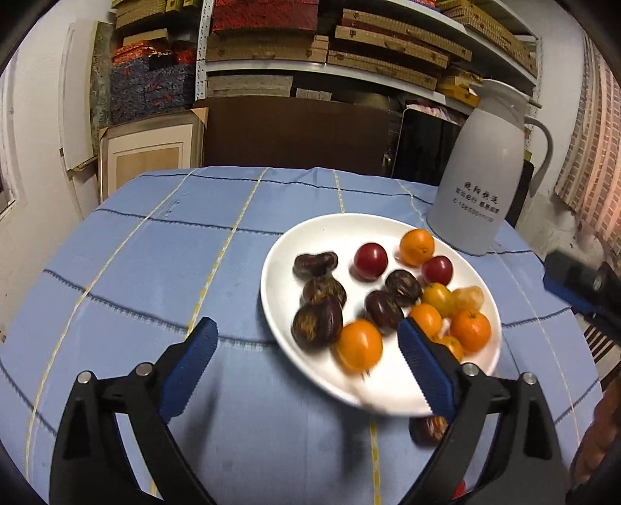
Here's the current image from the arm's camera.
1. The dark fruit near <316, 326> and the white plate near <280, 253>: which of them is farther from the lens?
The white plate.
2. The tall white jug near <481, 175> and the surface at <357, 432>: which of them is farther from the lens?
The tall white jug near <481, 175>.
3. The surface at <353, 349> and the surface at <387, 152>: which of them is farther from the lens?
The surface at <387, 152>.
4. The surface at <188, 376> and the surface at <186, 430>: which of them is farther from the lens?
The surface at <186, 430>.
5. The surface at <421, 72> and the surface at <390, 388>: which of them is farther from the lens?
The surface at <421, 72>.
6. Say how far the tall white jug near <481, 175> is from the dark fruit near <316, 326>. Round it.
33 cm.
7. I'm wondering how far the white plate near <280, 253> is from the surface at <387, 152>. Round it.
101 cm.
